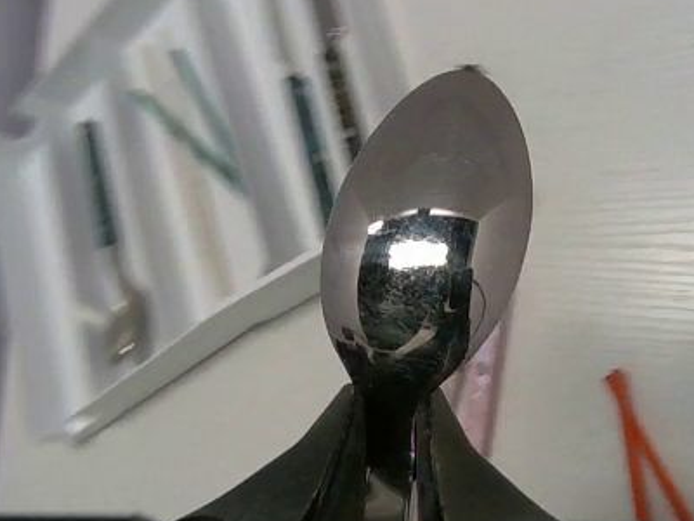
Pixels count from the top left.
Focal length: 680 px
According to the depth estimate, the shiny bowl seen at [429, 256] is 0.132 m from the camera.
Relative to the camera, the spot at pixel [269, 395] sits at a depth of 0.411 m.
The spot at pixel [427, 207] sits 0.135 m from the camera.
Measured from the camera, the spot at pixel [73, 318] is 0.551 m away.
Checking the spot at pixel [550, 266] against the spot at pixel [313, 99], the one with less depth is the spot at pixel [550, 266].
